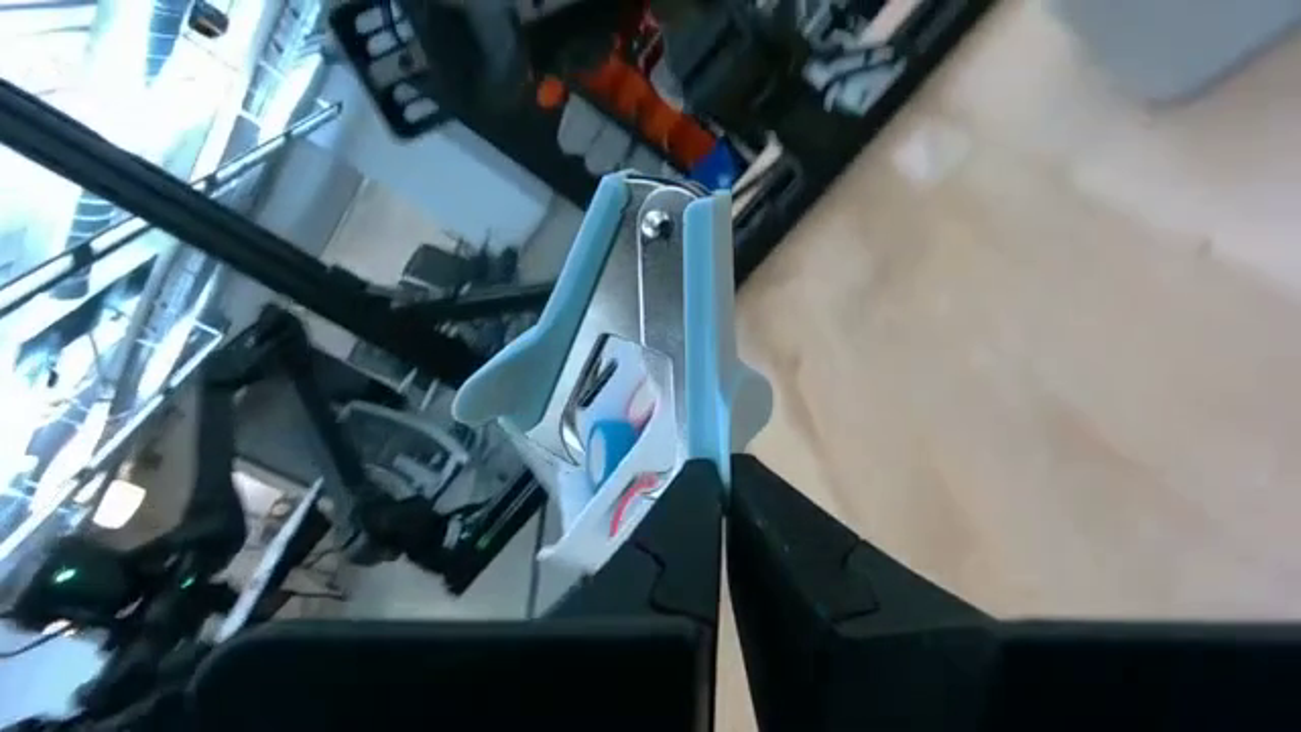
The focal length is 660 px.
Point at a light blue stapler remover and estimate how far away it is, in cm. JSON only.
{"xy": [643, 293], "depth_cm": 10.8}
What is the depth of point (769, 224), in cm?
56.0
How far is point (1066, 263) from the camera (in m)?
0.31
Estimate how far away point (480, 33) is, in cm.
24.8
